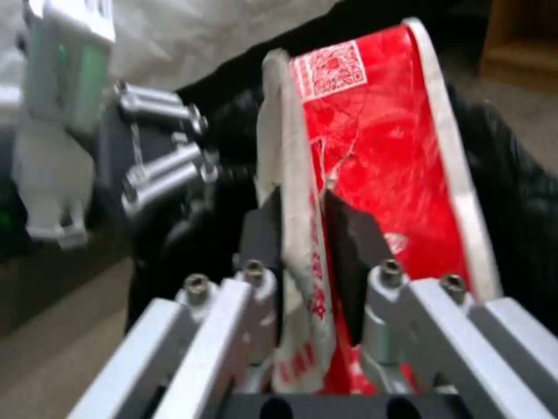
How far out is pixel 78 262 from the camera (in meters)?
0.779

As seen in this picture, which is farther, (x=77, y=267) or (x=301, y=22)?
(x=77, y=267)

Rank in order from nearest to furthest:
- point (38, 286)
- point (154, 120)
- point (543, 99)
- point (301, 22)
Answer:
1. point (154, 120)
2. point (301, 22)
3. point (38, 286)
4. point (543, 99)

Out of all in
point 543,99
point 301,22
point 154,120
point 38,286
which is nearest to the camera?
point 154,120

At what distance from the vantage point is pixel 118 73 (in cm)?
47.3

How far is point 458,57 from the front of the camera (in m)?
1.174

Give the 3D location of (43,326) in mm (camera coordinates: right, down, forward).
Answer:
(-552, 203, 653)

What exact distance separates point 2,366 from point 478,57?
5.439 ft

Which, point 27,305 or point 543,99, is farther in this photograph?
point 543,99

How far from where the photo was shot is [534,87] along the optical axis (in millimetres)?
917

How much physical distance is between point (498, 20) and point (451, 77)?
0.179m

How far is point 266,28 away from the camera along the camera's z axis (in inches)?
23.34

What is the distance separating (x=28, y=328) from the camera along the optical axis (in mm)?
659

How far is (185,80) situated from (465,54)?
1.190 meters

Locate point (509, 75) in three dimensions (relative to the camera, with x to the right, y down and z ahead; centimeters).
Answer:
(78.7, -34.7, 96.6)

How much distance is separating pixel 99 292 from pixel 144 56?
458mm

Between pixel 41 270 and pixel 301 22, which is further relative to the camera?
pixel 41 270

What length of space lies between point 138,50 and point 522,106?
3.480 ft

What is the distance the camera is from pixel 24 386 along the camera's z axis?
56.5 cm

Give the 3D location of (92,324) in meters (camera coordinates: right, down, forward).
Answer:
(-0.422, 0.193, 0.631)

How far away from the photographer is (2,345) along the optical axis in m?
0.639

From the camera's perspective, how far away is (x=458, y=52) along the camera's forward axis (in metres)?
1.208

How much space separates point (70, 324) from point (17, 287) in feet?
0.856
